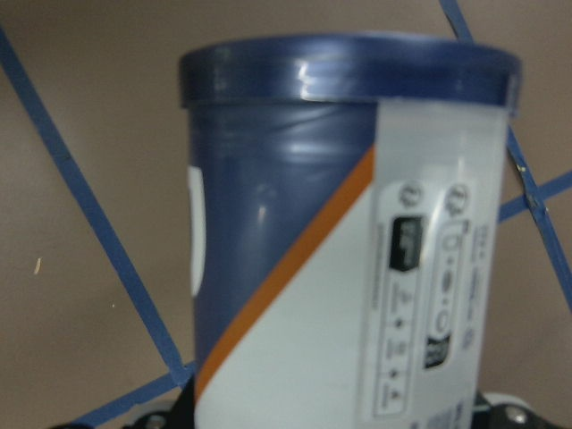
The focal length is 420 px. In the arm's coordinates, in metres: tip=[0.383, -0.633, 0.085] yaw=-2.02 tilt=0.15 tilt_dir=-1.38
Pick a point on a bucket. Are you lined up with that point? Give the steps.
Bucket: at (349, 151)
Spot straight below the gripper: (291, 312)
Gap right in the picture ~ -0.010 m, ignoring height (the point only appears right of the landing spot because of the viewpoint)
Gap up in the picture ~ 0.071 m
Picture right, in the arm's axes = (cos(yaw), sin(yaw)) = (cos(-2.02), sin(-2.02)) = (-0.434, -0.901)
Picture up, in the arm's axes = (-sin(yaw), cos(yaw)) = (0.901, -0.434)
Move = gap right * picture right + gap up * picture up = -0.010 * (-0.434, -0.901) + 0.071 * (0.901, -0.434) = (0.068, -0.022) m
New position = tip + move = (0.383, -0.633) + (0.068, -0.022) = (0.451, -0.655) m
Length of the move = sqrt(0.068**2 + (-0.022)**2) = 0.071 m
Lined up (within 0.02 m)? 0.071 >= 0.02, so no
